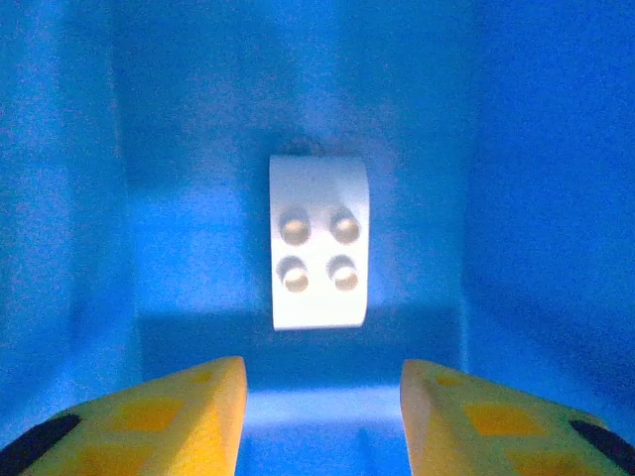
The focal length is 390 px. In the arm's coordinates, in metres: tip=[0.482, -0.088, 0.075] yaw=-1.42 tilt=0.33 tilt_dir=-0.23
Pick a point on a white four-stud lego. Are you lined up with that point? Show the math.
White four-stud lego: pixel (317, 241)
Spot straight below the gripper: (309, 321)
Error right in the image ~ 0.003 m
Error up in the image ~ 0.028 m
Image right, in the arm's axes = (cos(yaw), sin(yaw)) = (cos(-1.42), sin(-1.42)) = (0.150, -0.989)
Image up, in the arm's axes = (-sin(yaw), cos(yaw)) = (0.989, 0.150)
Move = error right * image right + error up * image up = 0.003 * (0.150, -0.989) + 0.028 * (0.989, 0.150) = (0.028, 0.001) m
New position = tip + move = (0.482, -0.088) + (0.028, 0.001) = (0.510, -0.087) m
Distance to move = sqrt(0.028**2 + 0.001**2) = 0.028 m
Lined up (within 0.02 m)? 0.028 >= 0.02, so no
